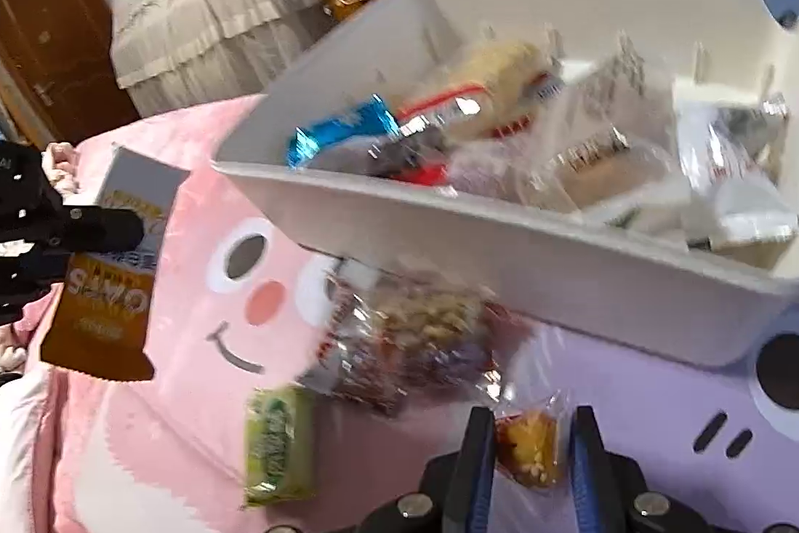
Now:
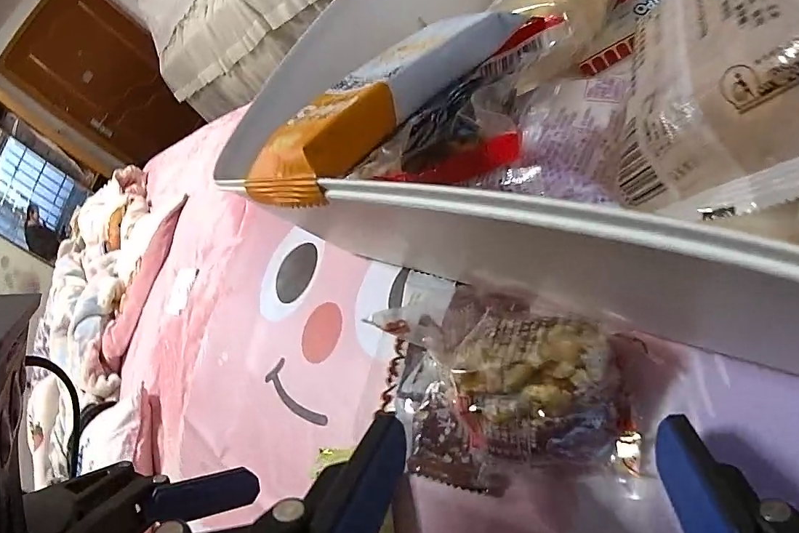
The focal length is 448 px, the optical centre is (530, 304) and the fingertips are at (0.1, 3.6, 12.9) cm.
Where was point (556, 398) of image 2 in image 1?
[445, 336]
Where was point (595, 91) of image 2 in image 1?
[498, 150]
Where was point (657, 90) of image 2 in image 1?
[533, 154]
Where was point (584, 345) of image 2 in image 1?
[466, 303]
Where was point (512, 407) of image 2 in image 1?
[416, 340]
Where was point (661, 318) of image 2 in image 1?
[516, 290]
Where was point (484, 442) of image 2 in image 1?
[393, 368]
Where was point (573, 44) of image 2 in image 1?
[491, 114]
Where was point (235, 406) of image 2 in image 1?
[173, 360]
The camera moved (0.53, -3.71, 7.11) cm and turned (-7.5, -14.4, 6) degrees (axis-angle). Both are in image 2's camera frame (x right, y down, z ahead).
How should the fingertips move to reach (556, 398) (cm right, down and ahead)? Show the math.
Match in image 1: (445, 336)
Lens distortion: small
Without the rotation = (445, 336) rotated by (7.5, 14.4, -6) degrees = (559, 280)
Shift in y = 280 − 398 = -118 px
Pixels from centre = 280 − 304 = -24 px
Depth = (focal length × move down − pixels from centre × move ahead) / shift = (448 × (-3.71) − (-24) × 7.11) / (-118) = (-1662.08 − (-170.64)) / (-118) = -1491.44 / (-118) = 12.6 cm
Right of the camera = (x − centre x) × depth / focal length = (556 − 530) × 12.6 / 448 = 0.7 cm
Down from the camera = (y − centre y) × depth / focal length = (398 − 304) × 12.6 / 448 = 2.6 cm
From the fingertips = (right, down, depth) − fingertips = (0.7, 2.6, 12.6) − (0.1, 3.6, 12.9) = (0.6, -1.0, -0.3) cm
If I closed now, would that point be between the fingertips? maybe
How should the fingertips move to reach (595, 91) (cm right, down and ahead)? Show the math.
Match in image 1: (498, 150)
Lens distortion: too large to triangulate
Depth by eye ≈ 15.7 cm
Right of the camera ≈ 2.5 cm
Down from the camera ≈ -8.2 cm
From the fingertips = (right, down, depth) − fingertips = (2.5, -8.2, 15.7) − (0.1, 3.6, 12.9) = (2.4, -11.8, 2.8) cm
If I closed now, would that point be between the fingertips? no
